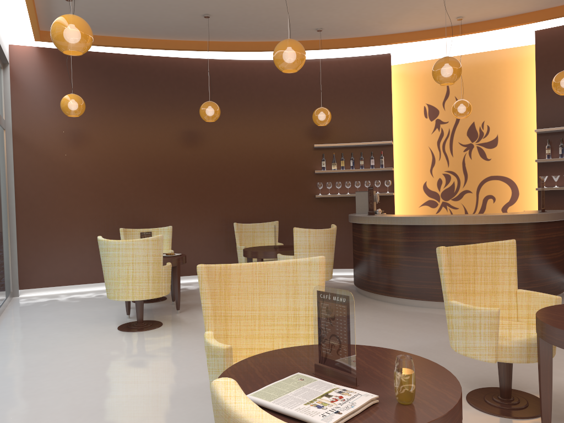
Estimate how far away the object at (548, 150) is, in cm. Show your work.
Edge pixels: (547, 139), (548, 159)
True size ≈ 29.4 cm
Apparent size = sqrt((548 - 547)^2 + (159 - 139)^2) = 20 px
Focal length ≈ 490 px
Distance = focal length * true size / apparent size = 490 * 29.4 / 20 = 720.3 cm
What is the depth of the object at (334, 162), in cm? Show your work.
Edge pixels: (333, 153), (334, 170)
True size ≈ 30.0 cm
Apparent size = sqrt((334 - 333)^2 + (170 - 153)^2) = 17 px
Distance = focal length * true size / apparent size = 490 * 30.0 / 17 = 864.7 cm
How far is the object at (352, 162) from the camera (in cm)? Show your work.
Edge pixels: (352, 152), (352, 169)
True size ≈ 29.0 cm
Apparent size = 169 - 152 = 17 px
Distance = focal length * true size / apparent size = 490 * 29.0 / 17 = 835.9 cm
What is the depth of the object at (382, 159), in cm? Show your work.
Edge pixels: (381, 151), (382, 168)
True size ≈ 29.9 cm
Apparent size = sqrt((382 - 381)^2 + (168 - 151)^2) = 17 px
Distance = focal length * true size / apparent size = 490 * 29.9 / 17 = 861.8 cm
